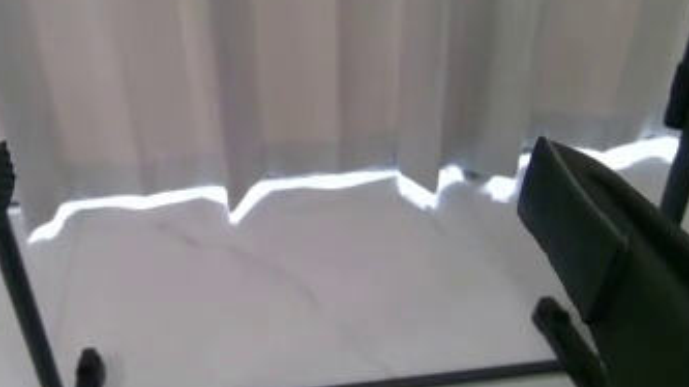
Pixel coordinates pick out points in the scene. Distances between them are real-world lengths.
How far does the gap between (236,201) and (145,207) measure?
19.1 centimetres

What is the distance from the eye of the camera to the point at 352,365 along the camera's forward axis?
1042 millimetres

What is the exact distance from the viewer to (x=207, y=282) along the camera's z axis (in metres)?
1.183

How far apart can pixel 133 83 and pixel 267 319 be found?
503 mm

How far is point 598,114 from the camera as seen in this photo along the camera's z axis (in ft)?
4.812

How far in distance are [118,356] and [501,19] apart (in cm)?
89.7

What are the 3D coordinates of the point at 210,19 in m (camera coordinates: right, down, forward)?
(-0.235, -0.306, 1.159)

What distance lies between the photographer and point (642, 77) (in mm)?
1438

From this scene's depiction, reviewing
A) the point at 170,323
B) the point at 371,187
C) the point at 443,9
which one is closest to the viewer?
the point at 170,323

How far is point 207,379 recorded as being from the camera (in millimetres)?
1003

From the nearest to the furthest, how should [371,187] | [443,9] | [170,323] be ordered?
[170,323] → [443,9] → [371,187]

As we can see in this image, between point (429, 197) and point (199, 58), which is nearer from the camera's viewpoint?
point (199, 58)

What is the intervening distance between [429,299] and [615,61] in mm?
619

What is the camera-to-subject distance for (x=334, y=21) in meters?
1.238

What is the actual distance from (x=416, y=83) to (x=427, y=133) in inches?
4.02

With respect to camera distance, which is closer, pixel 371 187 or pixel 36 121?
pixel 36 121

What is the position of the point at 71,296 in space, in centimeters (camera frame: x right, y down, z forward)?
(-48.2, 18.5, 113.6)

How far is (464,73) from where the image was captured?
4.364 ft

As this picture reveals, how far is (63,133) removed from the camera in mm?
1243

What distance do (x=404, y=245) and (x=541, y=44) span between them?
46.2 cm

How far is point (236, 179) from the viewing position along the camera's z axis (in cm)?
132.3

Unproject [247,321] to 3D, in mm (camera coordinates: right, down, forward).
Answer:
(-162, 212, 1111)

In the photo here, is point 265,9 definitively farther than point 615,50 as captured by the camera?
No
